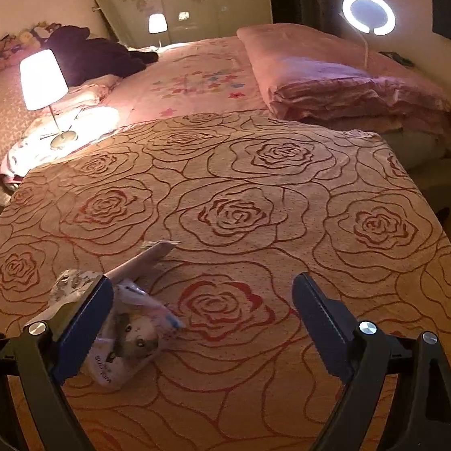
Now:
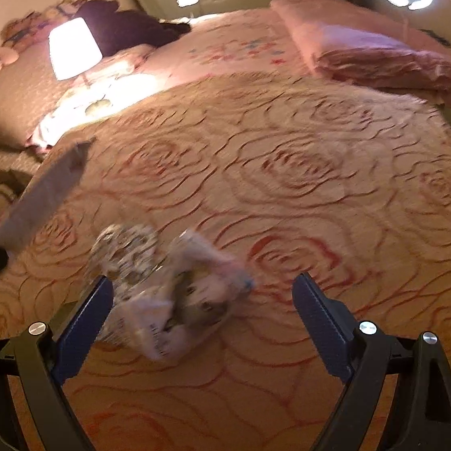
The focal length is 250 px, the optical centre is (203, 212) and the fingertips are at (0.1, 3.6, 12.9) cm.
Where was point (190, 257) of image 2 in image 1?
[127, 302]
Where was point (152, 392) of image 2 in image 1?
[105, 410]
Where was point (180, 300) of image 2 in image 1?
[120, 336]
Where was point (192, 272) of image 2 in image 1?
[129, 314]
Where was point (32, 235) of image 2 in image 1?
[0, 274]
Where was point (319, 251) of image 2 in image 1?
[243, 294]
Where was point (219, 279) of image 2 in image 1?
[151, 320]
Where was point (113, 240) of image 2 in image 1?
[68, 283]
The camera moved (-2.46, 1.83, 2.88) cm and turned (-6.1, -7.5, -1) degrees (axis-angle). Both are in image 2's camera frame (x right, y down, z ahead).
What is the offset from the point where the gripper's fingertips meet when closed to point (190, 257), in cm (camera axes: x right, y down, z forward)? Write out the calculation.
In image 1: (127, 302)
Lens distortion: too large to triangulate
Depth ≈ 14.2 cm
Right of the camera = (x - centre x) × depth / focal length = (190 - 203) × 14.2 / 250 = -0.7 cm
Down from the camera = (y - centre y) × depth / focal length = (257 - 212) × 14.2 / 250 = 2.6 cm
From the fingertips = (right, down, depth) - fingertips = (-0.7, 2.6, 14.2) - (0.1, 3.6, 12.9) = (-0.8, -1.0, 1.3) cm
Is that point where the fingertips would close? no
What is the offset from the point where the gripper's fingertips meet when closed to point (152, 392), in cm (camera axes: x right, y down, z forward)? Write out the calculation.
In image 1: (105, 410)
Lens distortion: too large to triangulate
Depth ≈ 12.3 cm
Right of the camera ≈ -3.1 cm
Down from the camera ≈ 11.2 cm
From the fingertips = (right, down, depth) - fingertips = (-3.1, 11.2, 12.3) - (0.1, 3.6, 12.9) = (-3.2, 7.6, -0.6) cm
Is that point where the fingertips would close? no
